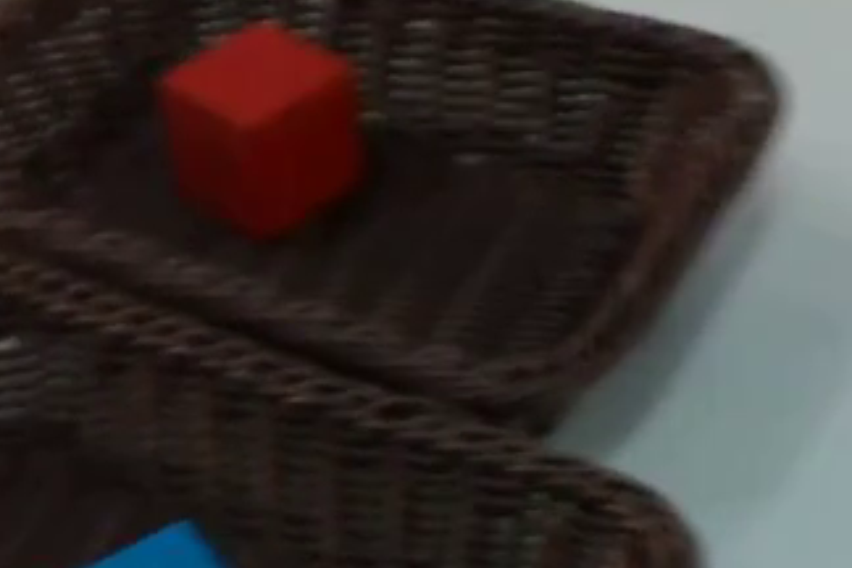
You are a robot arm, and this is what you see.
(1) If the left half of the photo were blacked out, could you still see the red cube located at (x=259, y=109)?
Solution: no
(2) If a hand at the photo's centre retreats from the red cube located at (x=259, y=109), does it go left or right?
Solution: right
